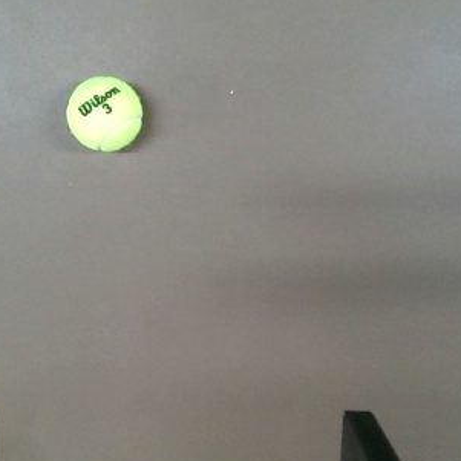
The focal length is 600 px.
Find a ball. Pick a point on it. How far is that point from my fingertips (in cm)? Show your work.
Where the fingertips would meet: pixel (168, 443), depth ≈ 16.4 cm
Ball: pixel (106, 114), depth ≈ 52.4 cm
Ahead = object depth − fingertip depth = 52.4 − 16.4 = 36.0 cm
Right of the fingertips ≈ -7.7 cm
Down from the fingertips ≈ -15.5 cm
Distance = √(ahead² + right² + down²) = √(36.0² + (-7.7)² + (-15.5)²) = 39.9 cm
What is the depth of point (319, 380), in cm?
63.6
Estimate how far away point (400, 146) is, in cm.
59.9
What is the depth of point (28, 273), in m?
0.607
